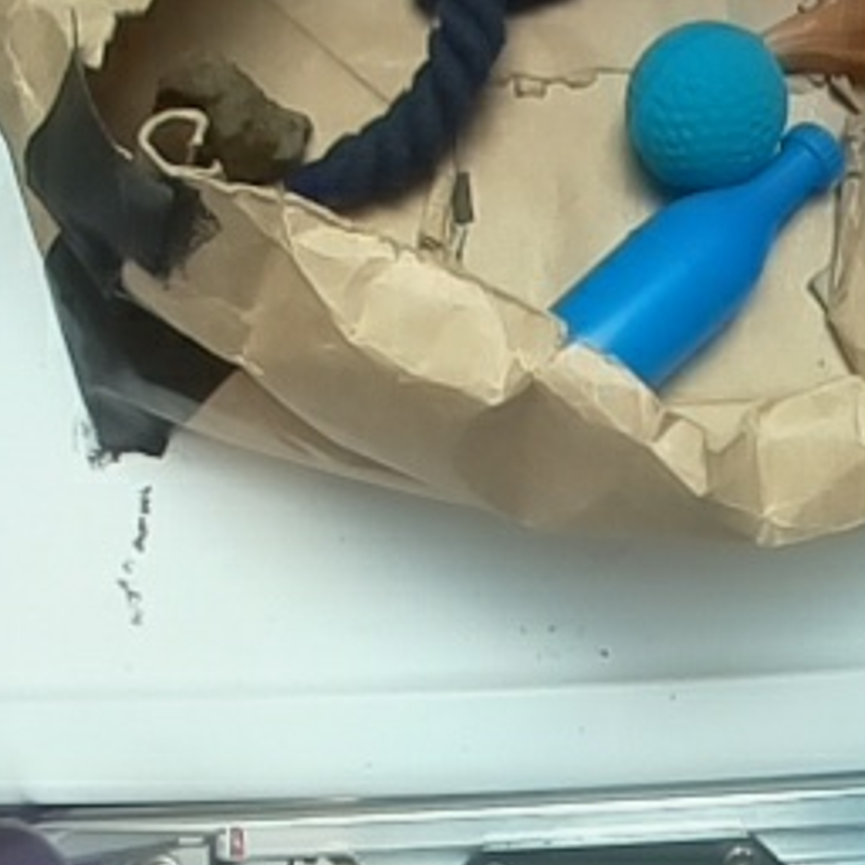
<question>will need to grip the teal ball located at x=711, y=103, how wide is it
(in centimetres)</question>
<answer>4.0 centimetres</answer>
<question>Measure the straight-line distance from the blue bottle located at x=697, y=258 to the teal ball located at x=711, y=103. (in centimetres)</question>
<answer>3.9 centimetres</answer>
<question>depth check: the blue bottle located at x=697, y=258 vs the brown paper basin located at x=464, y=366, which is farther</question>
<answer>the blue bottle</answer>
